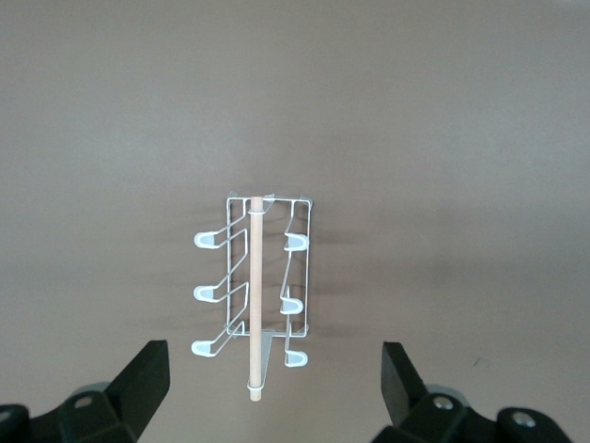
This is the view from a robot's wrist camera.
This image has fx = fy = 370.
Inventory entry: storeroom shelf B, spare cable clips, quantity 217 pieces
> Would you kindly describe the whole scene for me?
A white wire rack with looped, pale-tipped arms and a light wooden rod sits near the middle of a plain greyish-beige surface. Two dark gripper fingers reach in from the lower left and lower right corners. Nothing else stands out around the rack.
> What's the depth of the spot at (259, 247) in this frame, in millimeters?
417 mm.
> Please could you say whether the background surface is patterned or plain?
It is plain and mostly smooth-looking, with soft variations in light and shadow.
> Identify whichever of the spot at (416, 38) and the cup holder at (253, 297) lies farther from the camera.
The spot at (416, 38).
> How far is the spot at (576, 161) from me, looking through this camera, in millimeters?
567 mm.
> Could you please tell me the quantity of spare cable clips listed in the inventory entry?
217 pieces
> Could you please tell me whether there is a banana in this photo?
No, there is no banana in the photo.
